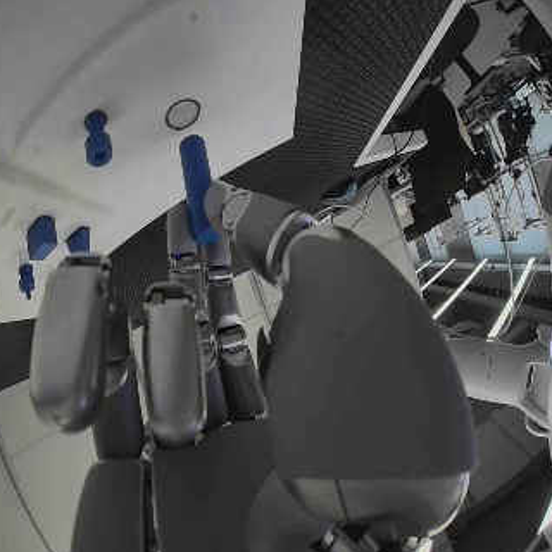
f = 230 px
distance from camera to pixel (256, 62)?
A: 12.0 centimeters B: 2.7 centimeters C: 1.3 centimeters D: 5.7 centimeters

A

Order pixel (371, 159) and the blue peg at (97, 135) by distance to the camera: which is closest?
A: the blue peg at (97, 135) B: pixel (371, 159)

A

Depth-wise, pixel (342, 121) or pixel (330, 57): which comes first?
A: pixel (330, 57) B: pixel (342, 121)

A

Pixel (269, 181) or pixel (97, 68): which one is nearer the camera?
A: pixel (97, 68) B: pixel (269, 181)

A

